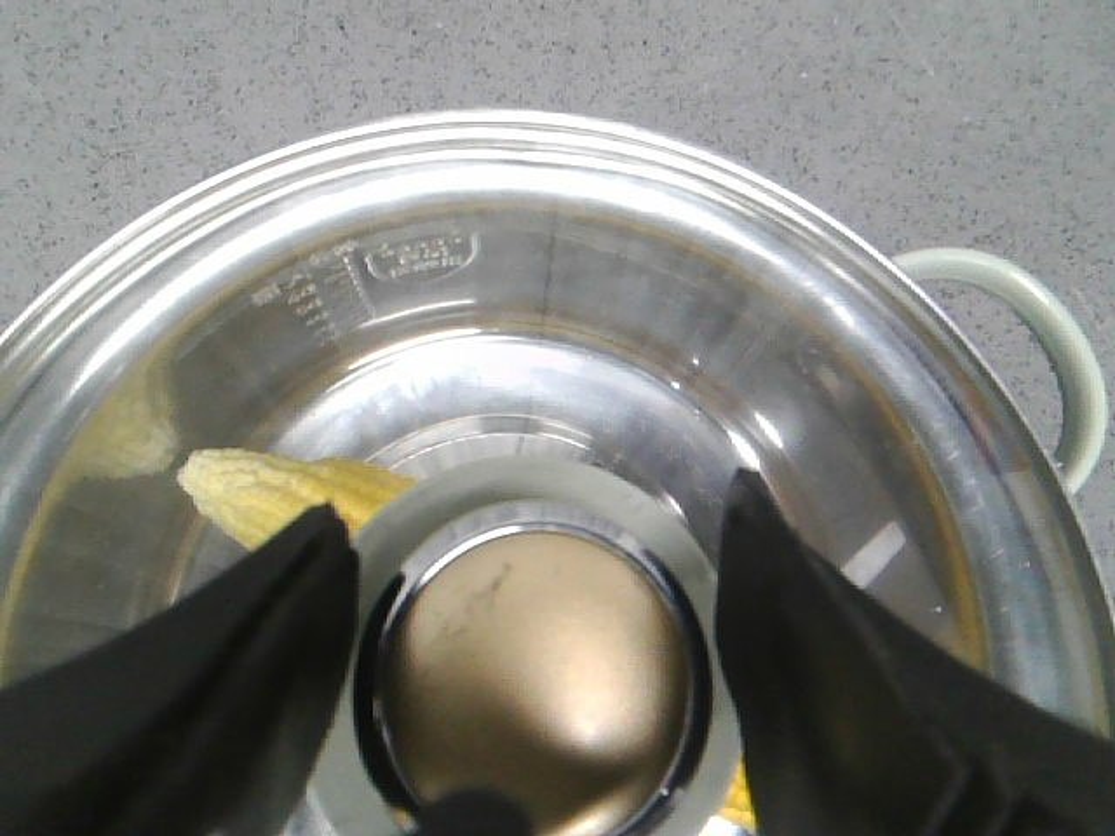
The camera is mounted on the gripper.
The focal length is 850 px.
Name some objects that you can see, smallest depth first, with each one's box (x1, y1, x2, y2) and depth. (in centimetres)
yellow corn cob: [720, 765, 756, 831], 11.7 cm
yellow corn cob: [178, 449, 413, 549], 22.0 cm
silver metal pot: [0, 111, 1115, 732], 22.6 cm

